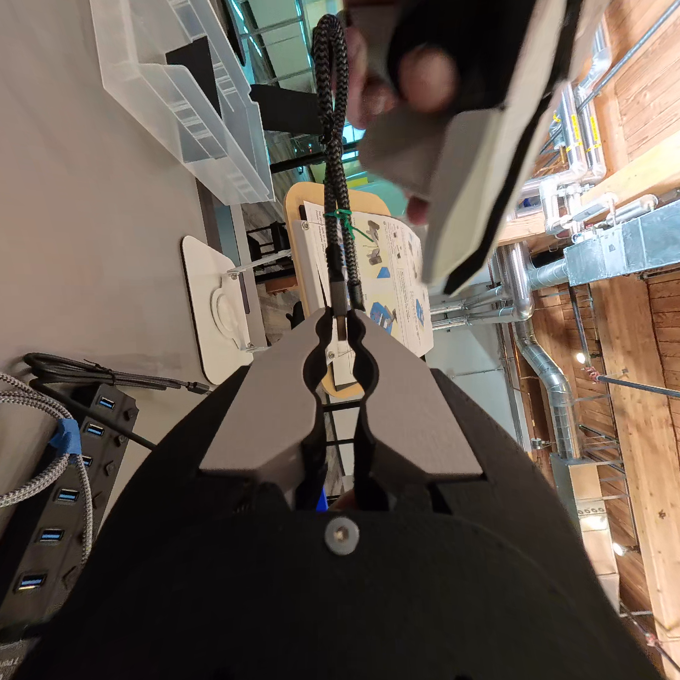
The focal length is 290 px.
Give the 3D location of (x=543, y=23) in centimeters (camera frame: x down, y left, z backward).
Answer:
(-8.9, -5.7, -8.0)

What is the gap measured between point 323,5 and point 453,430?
6937 mm

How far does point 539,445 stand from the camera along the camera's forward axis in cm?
337.8

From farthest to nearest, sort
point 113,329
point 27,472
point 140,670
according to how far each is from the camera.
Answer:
point 113,329
point 27,472
point 140,670

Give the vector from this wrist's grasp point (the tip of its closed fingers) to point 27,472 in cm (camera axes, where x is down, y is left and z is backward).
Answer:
(10.3, 20.9, -3.8)

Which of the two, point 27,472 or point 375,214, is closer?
point 27,472

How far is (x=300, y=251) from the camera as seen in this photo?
413 mm

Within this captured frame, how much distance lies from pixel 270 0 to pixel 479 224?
6.098 metres

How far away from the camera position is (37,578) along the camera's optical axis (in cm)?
17.0

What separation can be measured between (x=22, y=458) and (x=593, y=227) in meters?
3.088

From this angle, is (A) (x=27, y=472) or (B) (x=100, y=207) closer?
(A) (x=27, y=472)

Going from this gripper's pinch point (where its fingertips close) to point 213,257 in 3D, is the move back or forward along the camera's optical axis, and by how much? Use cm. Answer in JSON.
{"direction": "forward", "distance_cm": 33.0}

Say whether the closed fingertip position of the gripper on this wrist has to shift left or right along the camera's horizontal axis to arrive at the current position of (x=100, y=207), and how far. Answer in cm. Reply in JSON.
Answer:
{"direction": "left", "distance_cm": 24.1}

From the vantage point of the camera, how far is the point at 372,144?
0.117 meters

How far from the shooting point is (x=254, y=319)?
2.038 ft

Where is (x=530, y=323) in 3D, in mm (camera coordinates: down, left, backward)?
(-200, -2258, -3384)

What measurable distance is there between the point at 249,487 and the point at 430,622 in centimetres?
4.0

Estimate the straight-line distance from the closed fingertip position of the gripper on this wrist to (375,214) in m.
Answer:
0.438

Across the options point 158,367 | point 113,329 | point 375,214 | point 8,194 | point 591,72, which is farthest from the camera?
point 591,72

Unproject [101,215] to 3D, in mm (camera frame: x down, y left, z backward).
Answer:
(-124, 239, -286)

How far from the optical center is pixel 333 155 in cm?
13.4

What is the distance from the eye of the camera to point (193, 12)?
418 millimetres

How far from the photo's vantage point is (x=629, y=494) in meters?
2.842

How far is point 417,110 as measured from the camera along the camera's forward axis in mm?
103

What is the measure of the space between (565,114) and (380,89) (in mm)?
3355

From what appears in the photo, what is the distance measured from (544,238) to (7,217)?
12.423 feet

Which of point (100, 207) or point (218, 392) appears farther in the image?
point (100, 207)
